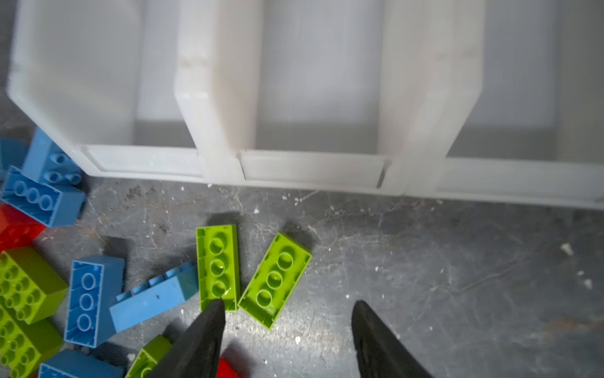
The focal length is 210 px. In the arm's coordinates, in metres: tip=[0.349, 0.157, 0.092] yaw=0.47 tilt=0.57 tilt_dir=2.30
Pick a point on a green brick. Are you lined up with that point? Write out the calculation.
Green brick: at (286, 260)
Going straight down, the gripper lands at: (302, 266)
Gap right in the image: about -0.012 m
Gap up in the image: about 0.004 m
Image right, in the arm's axes = (cos(yaw), sin(yaw)) = (cos(0.47), sin(0.47)) = (0.892, 0.453)
Image up, in the arm's axes = (-sin(yaw), cos(yaw)) = (-0.453, 0.892)
Move = gap right * image right + gap up * image up = -0.012 * (0.892, 0.453) + 0.004 * (-0.453, 0.892) = (-0.013, -0.002) m
New position = tip + move = (0.349, 0.157) + (-0.013, -0.002) = (0.336, 0.155) m
Distance to move = sqrt((-0.013)^2 + (-0.002)^2) = 0.013 m
Lined up (within 0.02 m)? 0.013 < 0.02, so yes
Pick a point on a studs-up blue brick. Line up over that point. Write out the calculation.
Studs-up blue brick: at (158, 295)
Going straight down, the gripper lands at: (302, 266)
Gap right in the image: about -0.107 m
Gap up in the image: about -0.019 m
Image right, in the arm's axes = (cos(yaw), sin(yaw)) = (cos(0.47), sin(0.47)) = (0.892, 0.453)
Image up, in the arm's axes = (-sin(yaw), cos(yaw)) = (-0.453, 0.892)
Move = gap right * image right + gap up * image up = -0.107 * (0.892, 0.453) + (-0.019) * (-0.453, 0.892) = (-0.087, -0.065) m
New position = tip + move = (0.349, 0.157) + (-0.087, -0.065) = (0.262, 0.092) m
Distance to move = sqrt((-0.087)^2 + (-0.065)^2) = 0.109 m
Already lined up (within 0.02 m)? 0.109 >= 0.02, so no
